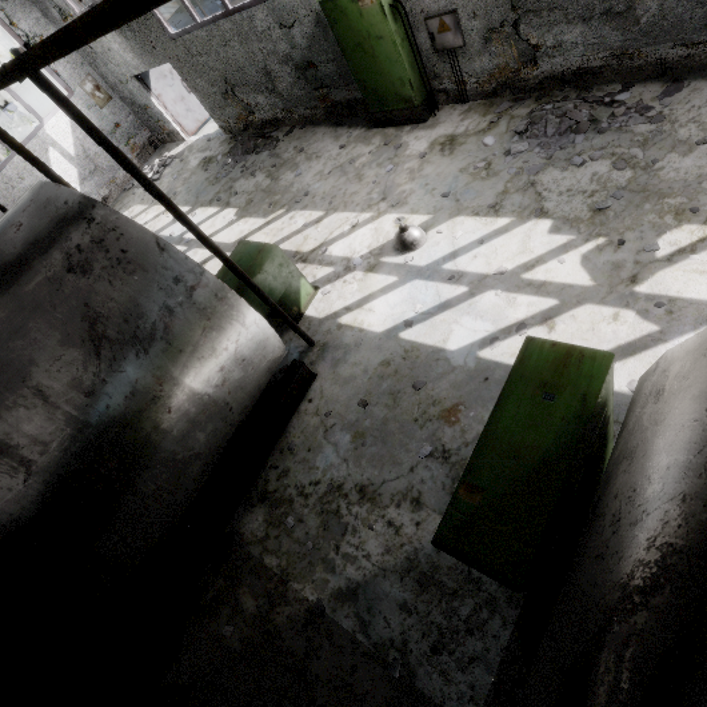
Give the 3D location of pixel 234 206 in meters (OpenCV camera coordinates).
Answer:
(-2.99, -3.71, 11.34)

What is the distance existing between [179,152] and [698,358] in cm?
1703

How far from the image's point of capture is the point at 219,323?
497 cm

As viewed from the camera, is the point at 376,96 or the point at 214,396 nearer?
the point at 214,396

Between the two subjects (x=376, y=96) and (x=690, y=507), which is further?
(x=376, y=96)

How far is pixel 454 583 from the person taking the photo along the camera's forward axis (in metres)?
4.24

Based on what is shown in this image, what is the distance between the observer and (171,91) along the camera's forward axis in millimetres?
15019

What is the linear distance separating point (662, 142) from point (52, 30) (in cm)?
1706

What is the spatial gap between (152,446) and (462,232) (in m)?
5.34

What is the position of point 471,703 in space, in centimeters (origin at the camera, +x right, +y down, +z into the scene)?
(108, 321, 365)

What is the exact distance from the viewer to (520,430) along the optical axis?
2.29 meters

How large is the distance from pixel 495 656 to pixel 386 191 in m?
7.66

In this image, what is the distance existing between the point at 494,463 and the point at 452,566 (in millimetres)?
2667

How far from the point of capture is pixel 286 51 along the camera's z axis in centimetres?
1017

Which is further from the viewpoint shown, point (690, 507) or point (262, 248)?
point (262, 248)

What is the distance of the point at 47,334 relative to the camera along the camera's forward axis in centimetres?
424

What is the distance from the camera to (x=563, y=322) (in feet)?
17.1

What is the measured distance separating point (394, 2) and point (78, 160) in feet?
40.3

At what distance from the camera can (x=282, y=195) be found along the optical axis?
34.2 ft

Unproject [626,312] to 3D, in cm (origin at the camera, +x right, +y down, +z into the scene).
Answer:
(323, -47, 488)

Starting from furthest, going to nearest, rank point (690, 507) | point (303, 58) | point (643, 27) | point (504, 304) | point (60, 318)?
point (303, 58) → point (643, 27) → point (504, 304) → point (60, 318) → point (690, 507)

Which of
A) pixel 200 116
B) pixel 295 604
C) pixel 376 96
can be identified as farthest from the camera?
pixel 200 116

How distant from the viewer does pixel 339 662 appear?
4.39 m
